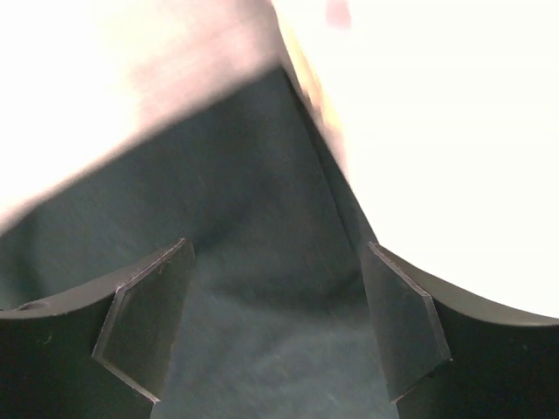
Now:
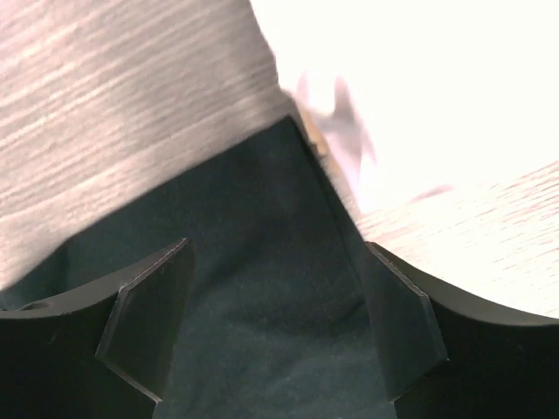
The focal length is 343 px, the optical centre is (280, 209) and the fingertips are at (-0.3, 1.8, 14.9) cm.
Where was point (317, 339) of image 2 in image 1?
[308, 314]
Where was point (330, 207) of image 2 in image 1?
[324, 168]
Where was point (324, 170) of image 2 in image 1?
[318, 128]
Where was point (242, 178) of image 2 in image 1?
[227, 136]
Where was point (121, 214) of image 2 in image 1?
[96, 177]
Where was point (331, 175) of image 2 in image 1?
[325, 134]
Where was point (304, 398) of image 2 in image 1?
[294, 376]
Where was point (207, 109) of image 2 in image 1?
[192, 50]
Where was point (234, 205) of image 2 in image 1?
[218, 167]
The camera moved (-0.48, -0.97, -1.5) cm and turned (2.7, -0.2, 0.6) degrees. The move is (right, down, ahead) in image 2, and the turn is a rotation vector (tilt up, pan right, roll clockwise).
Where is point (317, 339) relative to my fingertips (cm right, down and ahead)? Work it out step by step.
Match in image 1: (308, 314)
Lens distortion: small
Corrected for the turn = (308, 314) rotated by (-2.7, 0.2, -0.6) degrees = (311, 332)
Shift in y = 332 - 339 = -7 px, too small to triangulate
Estimated depth ≈ 18.9 cm
Right of the camera = (x - centre x) · depth / focal length = (317 - 280) · 18.9 / 343 = 2.0 cm
Down from the camera = (y - centre y) · depth / focal length = (339 - 209) · 18.9 / 343 = 7.2 cm
From the fingertips = (right, down, depth) - fingertips = (2.0, 7.2, 18.9) - (-0.3, 1.8, 14.9) = (2.3, 5.4, 4.0) cm
Would closing now pinch that exact spot? no
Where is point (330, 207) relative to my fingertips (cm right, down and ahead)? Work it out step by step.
Match in image 1: (324, 168)
Lens distortion: small
Corrected for the turn = (324, 168) rotated by (-2.7, 0.2, -0.6) degrees = (325, 184)
Shift in y = 184 - 207 = -23 px
Pixels from centre = 184 - 209 = -25 px
Depth = (focal length · move down - pixels from centre · move ahead) / shift = (343 · (-0.97) - (-25) · (-1.5)) / (-23) = (-332.71 - 37.5) / (-23) = -370.21 / (-23) = 16.1 cm
Right of the camera = (x - centre x) · depth / focal length = (330 - 280) · 16.1 / 343 = 2.3 cm
Down from the camera = (y - centre y) · depth / focal length = (207 - 209) · 16.1 / 343 = -0.1 cm
From the fingertips = (right, down, depth) - fingertips = (2.3, -0.1, 16.1) - (-0.3, 1.8, 14.9) = (2.6, -1.9, 1.2) cm
Would closing now pinch that exact spot? no
